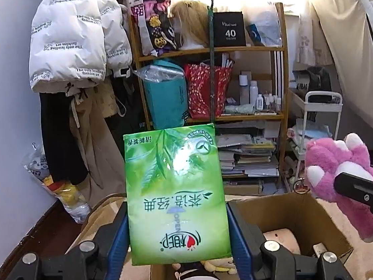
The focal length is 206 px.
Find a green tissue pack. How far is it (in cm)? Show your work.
Location: (175, 193)
Edges: (127, 200), (223, 190)
Apparent size = sqrt((223 - 127)^2 + (200 - 190)^2) = 97 px
Actual size ≈ 4.9 cm
Distance = focal length * actual size / apparent size = 206 * 4.9 / 97 = 10.4 cm
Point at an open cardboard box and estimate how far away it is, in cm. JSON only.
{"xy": [332, 227], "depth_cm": 20.7}
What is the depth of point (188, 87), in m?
0.90
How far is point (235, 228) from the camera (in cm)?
8.7
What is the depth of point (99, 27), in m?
0.60
